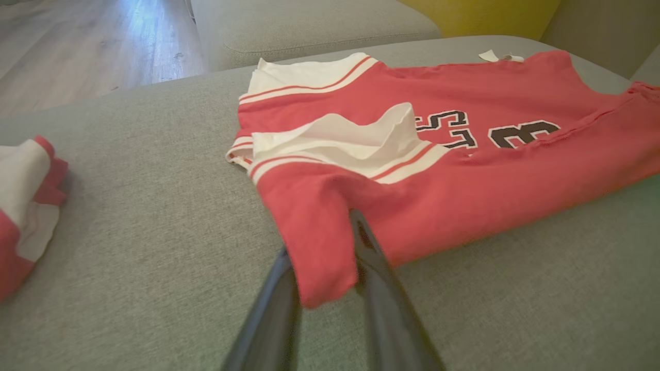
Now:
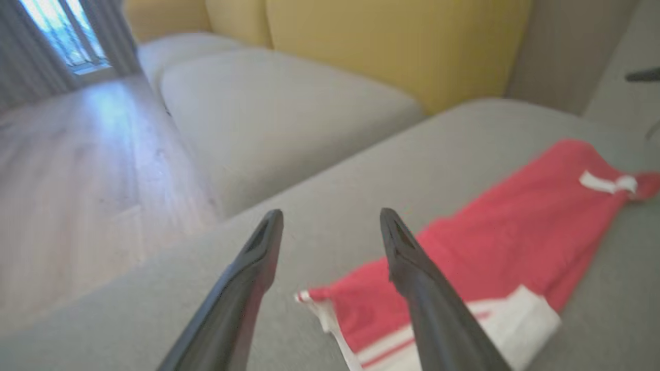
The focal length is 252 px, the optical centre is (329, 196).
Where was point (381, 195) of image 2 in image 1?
hidden
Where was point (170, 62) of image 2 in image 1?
out of view
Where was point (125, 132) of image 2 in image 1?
[150, 33]
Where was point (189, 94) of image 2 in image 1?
out of view
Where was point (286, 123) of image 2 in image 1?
[293, 15]
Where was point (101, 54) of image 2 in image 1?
out of view
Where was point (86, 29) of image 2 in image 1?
out of view
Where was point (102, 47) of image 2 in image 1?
out of view
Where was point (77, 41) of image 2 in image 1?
out of view
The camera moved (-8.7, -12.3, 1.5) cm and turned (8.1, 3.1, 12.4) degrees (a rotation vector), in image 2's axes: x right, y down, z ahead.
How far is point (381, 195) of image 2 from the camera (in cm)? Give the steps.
Match in image 1: hidden, so can't triangulate
Depth ≈ 32.8 cm
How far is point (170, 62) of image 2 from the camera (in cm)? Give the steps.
Match in image 1: out of view, so can't triangulate
Depth ≈ 124.4 cm
